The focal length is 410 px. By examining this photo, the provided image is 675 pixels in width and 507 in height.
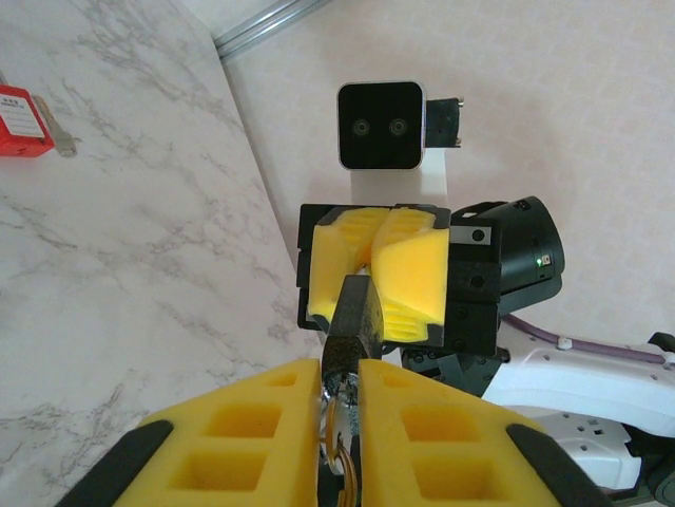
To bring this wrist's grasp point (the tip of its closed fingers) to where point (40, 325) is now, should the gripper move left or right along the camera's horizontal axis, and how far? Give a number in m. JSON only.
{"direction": "left", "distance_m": 0.191}

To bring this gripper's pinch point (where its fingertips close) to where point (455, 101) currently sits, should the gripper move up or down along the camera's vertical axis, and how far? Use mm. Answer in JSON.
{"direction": "up", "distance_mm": 101}

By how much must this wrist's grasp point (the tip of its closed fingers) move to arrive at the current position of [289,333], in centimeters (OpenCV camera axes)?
(-7.0, 9.1, 51.9)

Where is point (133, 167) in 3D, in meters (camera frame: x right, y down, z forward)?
(-0.207, -0.086, 0.418)

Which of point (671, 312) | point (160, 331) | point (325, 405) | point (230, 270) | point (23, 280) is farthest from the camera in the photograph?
point (671, 312)

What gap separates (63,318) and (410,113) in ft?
0.860

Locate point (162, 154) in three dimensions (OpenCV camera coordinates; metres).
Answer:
(-0.202, -0.113, 0.479)

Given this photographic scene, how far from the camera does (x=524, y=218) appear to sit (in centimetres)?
25.8

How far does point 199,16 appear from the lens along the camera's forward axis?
0.775 metres

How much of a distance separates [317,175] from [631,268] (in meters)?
0.554

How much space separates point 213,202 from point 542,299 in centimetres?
42.0

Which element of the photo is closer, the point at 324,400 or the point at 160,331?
the point at 324,400

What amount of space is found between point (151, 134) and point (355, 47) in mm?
478

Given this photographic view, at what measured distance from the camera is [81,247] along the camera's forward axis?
31.8 cm

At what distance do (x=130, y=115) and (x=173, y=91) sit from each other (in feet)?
0.461

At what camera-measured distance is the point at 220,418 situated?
70 mm

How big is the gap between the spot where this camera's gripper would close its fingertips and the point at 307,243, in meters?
0.120

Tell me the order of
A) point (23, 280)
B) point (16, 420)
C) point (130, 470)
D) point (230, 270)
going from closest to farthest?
point (130, 470)
point (16, 420)
point (23, 280)
point (230, 270)

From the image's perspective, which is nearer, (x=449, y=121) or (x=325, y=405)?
(x=325, y=405)

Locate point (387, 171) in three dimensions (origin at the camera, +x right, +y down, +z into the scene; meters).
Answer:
(0.026, -0.040, 0.209)

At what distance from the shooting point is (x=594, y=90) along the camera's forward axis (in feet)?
2.224

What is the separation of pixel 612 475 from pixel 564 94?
0.587m

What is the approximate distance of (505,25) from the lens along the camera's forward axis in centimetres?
71.8

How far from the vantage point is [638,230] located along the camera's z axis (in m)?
0.653

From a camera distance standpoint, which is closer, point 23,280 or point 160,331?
point 23,280

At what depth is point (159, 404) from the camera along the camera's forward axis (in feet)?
1.079

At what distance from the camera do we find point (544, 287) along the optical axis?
271 millimetres
